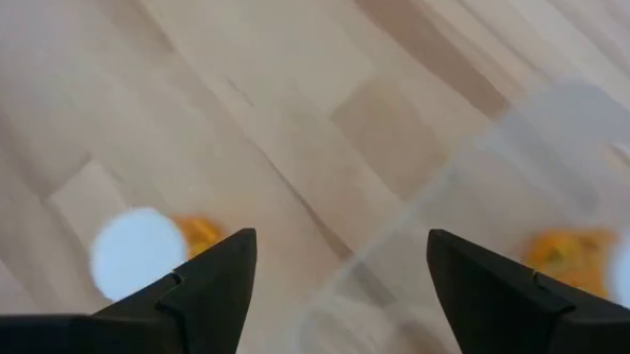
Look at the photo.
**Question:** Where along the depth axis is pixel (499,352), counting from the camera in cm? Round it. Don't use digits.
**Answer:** seven centimetres

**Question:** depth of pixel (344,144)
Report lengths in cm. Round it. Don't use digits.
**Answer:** twenty-three centimetres

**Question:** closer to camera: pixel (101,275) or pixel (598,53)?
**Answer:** pixel (101,275)

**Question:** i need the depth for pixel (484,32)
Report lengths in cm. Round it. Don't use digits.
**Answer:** twenty-three centimetres

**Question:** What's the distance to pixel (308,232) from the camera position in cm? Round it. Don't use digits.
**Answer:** twenty-two centimetres

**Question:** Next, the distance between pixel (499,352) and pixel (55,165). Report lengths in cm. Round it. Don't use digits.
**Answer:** twenty-eight centimetres

